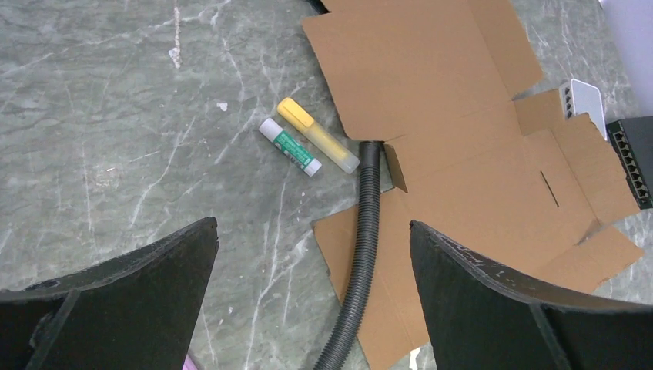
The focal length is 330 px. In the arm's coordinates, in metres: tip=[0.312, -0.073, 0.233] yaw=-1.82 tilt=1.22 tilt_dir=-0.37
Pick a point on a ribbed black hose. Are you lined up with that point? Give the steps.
Ribbed black hose: pixel (334, 354)
Where the gripper would land if lowered vertically: (253, 265)
Error right in the image ~ 0.081 m
Error up in the image ~ -0.084 m
Image right, in the arm's axes = (cos(yaw), sin(yaw)) = (cos(-1.82), sin(-1.82)) = (-0.247, -0.969)
Image up, in the arm's axes = (-sin(yaw), cos(yaw)) = (0.969, -0.247)
Move = error right * image right + error up * image up = 0.081 * (-0.247, -0.969) + (-0.084) * (0.969, -0.247) = (-0.101, -0.058) m
New position = tip + move = (0.312, -0.073) + (-0.101, -0.058) = (0.211, -0.131) m
Distance to move = sqrt((-0.101)**2 + (-0.058)**2) = 0.116 m
Lined up (within 0.02 m)? 0.116 >= 0.02, so no
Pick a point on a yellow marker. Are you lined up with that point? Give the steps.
Yellow marker: pixel (289, 108)
Where the gripper would land if lowered vertically: (253, 265)
Error right in the image ~ 0.024 m
Error up in the image ~ 0.176 m
Image right, in the arm's axes = (cos(yaw), sin(yaw)) = (cos(-1.82), sin(-1.82)) = (-0.247, -0.969)
Image up, in the arm's axes = (-sin(yaw), cos(yaw)) = (0.969, -0.247)
Move = error right * image right + error up * image up = 0.024 * (-0.247, -0.969) + 0.176 * (0.969, -0.247) = (0.165, -0.067) m
New position = tip + move = (0.312, -0.073) + (0.165, -0.067) = (0.477, -0.140) m
Distance to move = sqrt(0.165**2 + (-0.067)**2) = 0.178 m
Lined up (within 0.02 m)? 0.178 >= 0.02, so no
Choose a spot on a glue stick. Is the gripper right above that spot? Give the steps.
Glue stick: pixel (279, 138)
Where the gripper would land if lowered vertically: (253, 265)
Error right in the image ~ 0.016 m
Error up in the image ~ 0.137 m
Image right, in the arm's axes = (cos(yaw), sin(yaw)) = (cos(-1.82), sin(-1.82)) = (-0.247, -0.969)
Image up, in the arm's axes = (-sin(yaw), cos(yaw)) = (0.969, -0.247)
Move = error right * image right + error up * image up = 0.016 * (-0.247, -0.969) + 0.137 * (0.969, -0.247) = (0.129, -0.049) m
New position = tip + move = (0.312, -0.073) + (0.129, -0.049) = (0.441, -0.122) m
Distance to move = sqrt(0.129**2 + (-0.049)**2) = 0.138 m
Lined up (within 0.02 m)? 0.138 >= 0.02, so no
